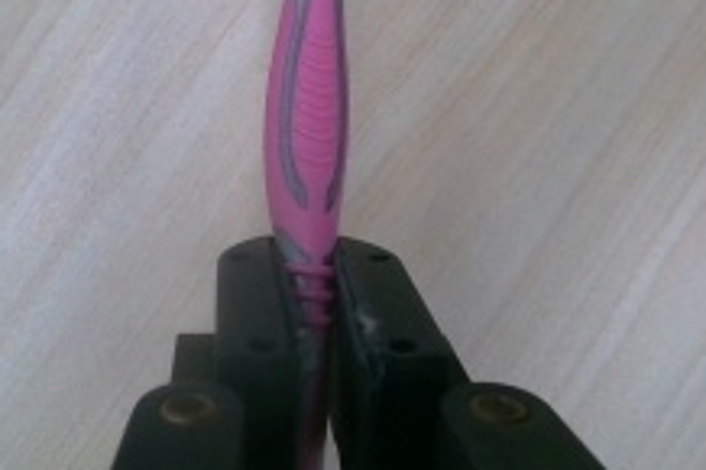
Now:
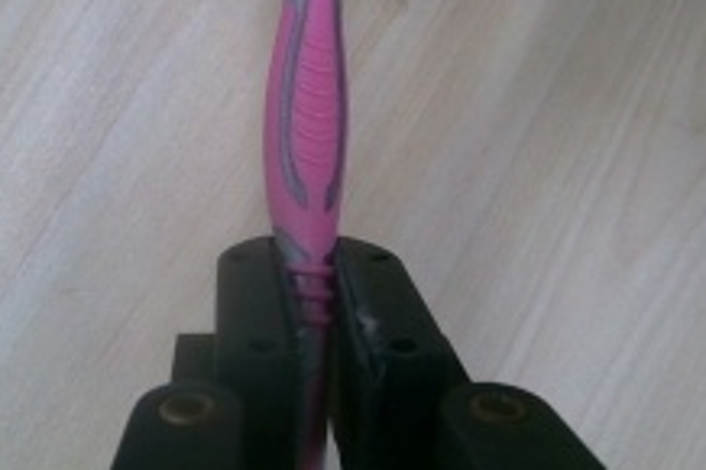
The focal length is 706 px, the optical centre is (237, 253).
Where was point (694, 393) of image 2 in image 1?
out of view
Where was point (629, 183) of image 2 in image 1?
out of view
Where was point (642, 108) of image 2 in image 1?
out of view
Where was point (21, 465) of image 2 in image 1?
[209, 233]
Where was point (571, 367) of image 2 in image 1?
out of view
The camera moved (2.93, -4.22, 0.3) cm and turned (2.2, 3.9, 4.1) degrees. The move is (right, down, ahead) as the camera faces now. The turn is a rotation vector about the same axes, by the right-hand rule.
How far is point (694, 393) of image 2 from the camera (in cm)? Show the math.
Same point in image 1: out of view, so can't triangulate
Depth by eye ≈ 17.3 cm
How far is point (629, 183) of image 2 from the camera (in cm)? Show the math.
Same point in image 1: out of view, so can't triangulate
Depth by eye ≈ 17.3 cm
